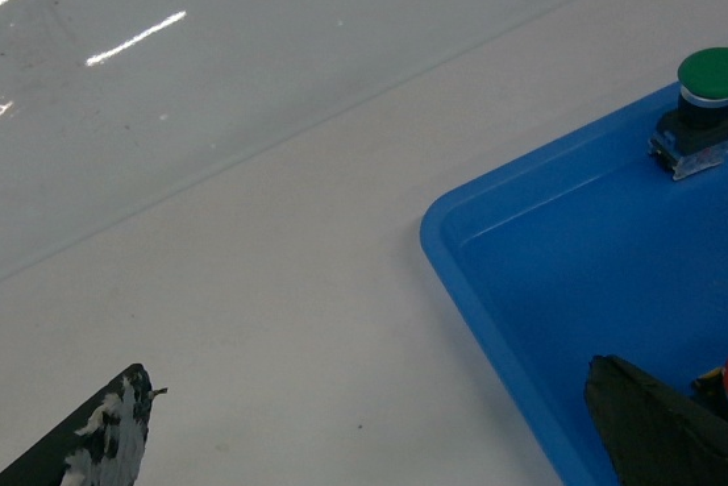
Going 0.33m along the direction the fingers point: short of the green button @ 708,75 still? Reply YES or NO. NO.
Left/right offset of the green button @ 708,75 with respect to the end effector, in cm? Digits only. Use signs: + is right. 20.1
